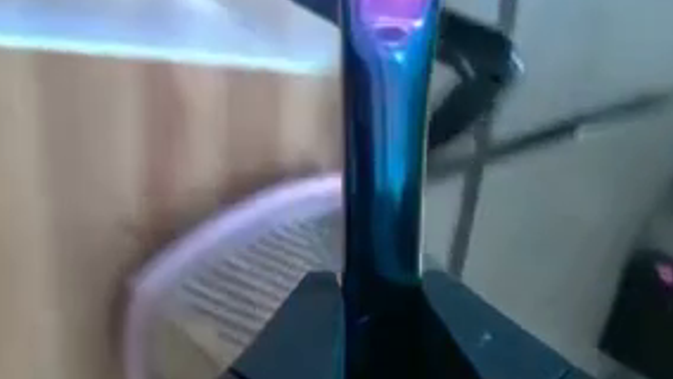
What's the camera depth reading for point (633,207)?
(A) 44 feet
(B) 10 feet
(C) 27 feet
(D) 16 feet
(B)
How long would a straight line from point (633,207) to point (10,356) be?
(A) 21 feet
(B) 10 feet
(B)
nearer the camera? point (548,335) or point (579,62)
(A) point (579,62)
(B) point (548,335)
(A)
